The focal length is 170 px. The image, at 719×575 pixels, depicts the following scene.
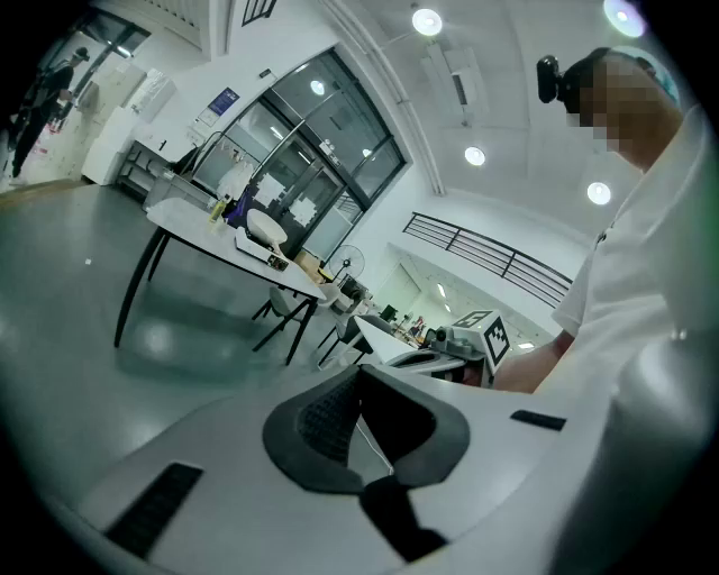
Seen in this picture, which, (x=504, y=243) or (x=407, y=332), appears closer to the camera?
(x=504, y=243)

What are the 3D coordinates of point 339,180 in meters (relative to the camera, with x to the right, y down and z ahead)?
(-0.438, -2.410, 3.482)

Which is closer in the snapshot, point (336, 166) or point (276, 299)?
point (276, 299)

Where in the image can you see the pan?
(265, 228)

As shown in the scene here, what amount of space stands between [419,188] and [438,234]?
160.6 cm

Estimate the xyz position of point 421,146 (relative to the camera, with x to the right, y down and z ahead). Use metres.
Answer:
(1.607, -3.581, 3.479)

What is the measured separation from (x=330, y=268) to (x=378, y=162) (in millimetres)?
3071

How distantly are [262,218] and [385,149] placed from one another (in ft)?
14.440

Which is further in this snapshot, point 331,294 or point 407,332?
point 407,332

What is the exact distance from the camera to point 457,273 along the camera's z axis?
3.657m

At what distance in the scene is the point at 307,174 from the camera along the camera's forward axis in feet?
10.019

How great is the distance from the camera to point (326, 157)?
9.779ft

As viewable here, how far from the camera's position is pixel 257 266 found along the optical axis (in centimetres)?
83.4

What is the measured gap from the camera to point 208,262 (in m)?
1.760

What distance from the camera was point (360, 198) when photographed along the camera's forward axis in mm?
3935

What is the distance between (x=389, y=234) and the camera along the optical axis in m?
4.735

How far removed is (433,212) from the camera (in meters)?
4.523

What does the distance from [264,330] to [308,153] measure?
337.9 centimetres
